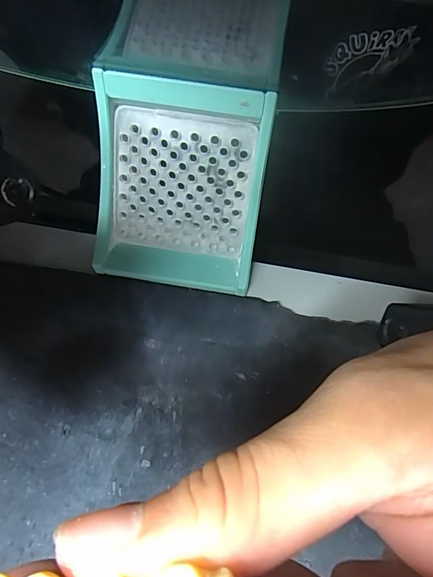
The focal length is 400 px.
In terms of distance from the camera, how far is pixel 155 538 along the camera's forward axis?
66 millimetres

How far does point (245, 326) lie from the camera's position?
187 mm

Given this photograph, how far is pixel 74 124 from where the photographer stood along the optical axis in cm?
36.7

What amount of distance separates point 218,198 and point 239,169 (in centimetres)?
1.7

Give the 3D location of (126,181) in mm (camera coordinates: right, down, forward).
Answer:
(-42, -51, 185)

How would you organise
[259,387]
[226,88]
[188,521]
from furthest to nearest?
[259,387]
[226,88]
[188,521]

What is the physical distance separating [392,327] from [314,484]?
103 millimetres

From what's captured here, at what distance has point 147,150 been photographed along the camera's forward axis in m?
0.18

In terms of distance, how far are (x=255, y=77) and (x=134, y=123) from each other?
0.06 meters

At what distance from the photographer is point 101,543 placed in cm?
6.7

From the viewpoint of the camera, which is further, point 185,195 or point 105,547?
point 185,195

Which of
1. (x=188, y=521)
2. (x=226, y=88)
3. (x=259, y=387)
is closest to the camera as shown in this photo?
(x=188, y=521)

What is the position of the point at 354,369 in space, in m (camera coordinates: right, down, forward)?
(0.027, 0.016, 0.079)

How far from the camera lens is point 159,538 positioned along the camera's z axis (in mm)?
66

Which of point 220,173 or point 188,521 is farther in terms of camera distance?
point 220,173

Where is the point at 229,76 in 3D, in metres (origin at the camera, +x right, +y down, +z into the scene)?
(0.006, -0.091, 0.165)

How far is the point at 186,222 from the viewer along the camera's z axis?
0.19 metres

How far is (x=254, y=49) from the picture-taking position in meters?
0.17

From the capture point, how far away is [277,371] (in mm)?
178

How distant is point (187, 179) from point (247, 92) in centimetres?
4.7

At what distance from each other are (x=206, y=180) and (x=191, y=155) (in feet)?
0.04

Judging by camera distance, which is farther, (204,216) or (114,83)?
(204,216)
